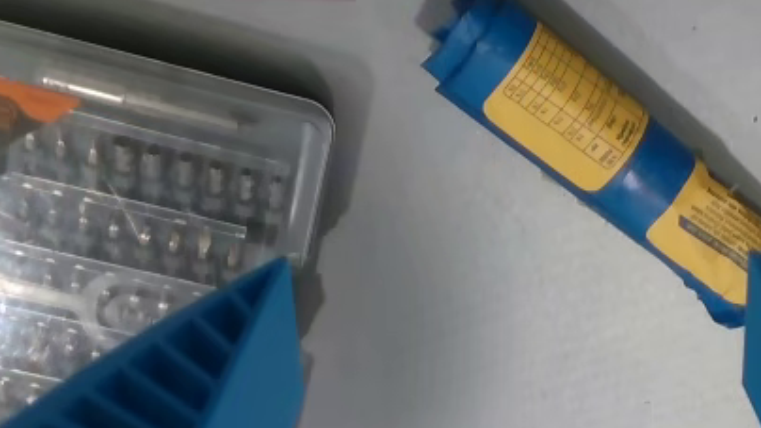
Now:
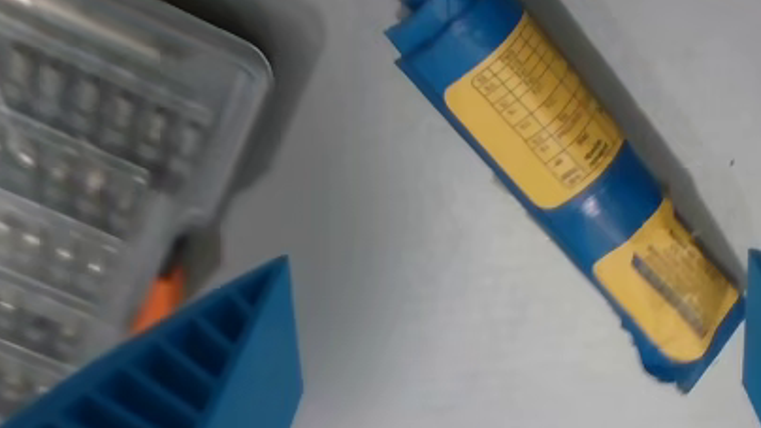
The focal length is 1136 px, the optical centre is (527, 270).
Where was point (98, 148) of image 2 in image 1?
[201, 215]
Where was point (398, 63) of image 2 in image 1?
[438, 89]
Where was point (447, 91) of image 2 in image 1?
[484, 105]
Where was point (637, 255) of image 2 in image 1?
[683, 216]
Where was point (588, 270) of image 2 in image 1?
[643, 239]
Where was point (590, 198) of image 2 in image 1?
[629, 174]
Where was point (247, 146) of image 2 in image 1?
[326, 190]
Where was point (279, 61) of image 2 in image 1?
[338, 110]
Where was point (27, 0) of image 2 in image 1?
[119, 100]
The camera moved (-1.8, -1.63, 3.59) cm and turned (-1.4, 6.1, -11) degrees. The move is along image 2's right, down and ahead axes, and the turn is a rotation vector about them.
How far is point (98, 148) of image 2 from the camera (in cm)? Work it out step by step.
In image 1: (201, 215)
Lens distortion: small
Without the rotation = (201, 215) rotated by (1.4, -6.1, 11) degrees = (85, 109)
Parallax in y = 109 - 148 = -39 px
Pixels from centre = 109 - 270 = -161 px
Depth = (focal length × move down - pixels from centre × move ahead) / parallax = (1136 × (-1.63) - (-161) × 3.59) / (-39) = (-1851.68 - (-577.99)) / (-39) = -1273.69 / (-39) = 32.7 cm
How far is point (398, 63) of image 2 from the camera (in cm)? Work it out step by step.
In image 1: (438, 89)
Lens distortion: small
Without the rotation = (438, 89) rotated by (1.4, -6.1, 11) degrees = (355, 32)
Parallax in x = 355 - 398 = -43 px
Pixels from centre = 355 - 527 = -172 px
Depth = (focal length × move right - pixels from centre × move ahead) / parallax = (1136 × (-1.8) - (-172) × 3.59) / (-43) = (-2044.8 - (-617.48)) / (-43) = -1427.32 / (-43) = 33.2 cm
